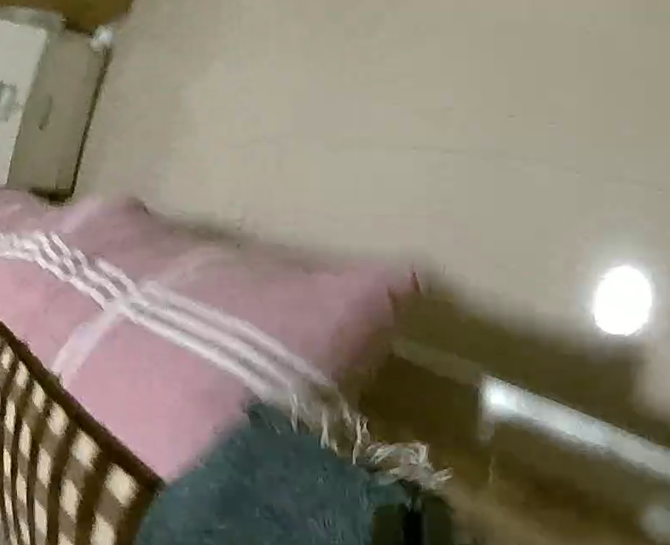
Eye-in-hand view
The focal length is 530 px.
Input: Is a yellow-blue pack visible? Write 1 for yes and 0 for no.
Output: 0
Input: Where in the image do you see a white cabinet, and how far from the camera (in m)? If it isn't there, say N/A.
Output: (38, 107), 1.509 meters
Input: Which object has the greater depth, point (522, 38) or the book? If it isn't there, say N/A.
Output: N/A
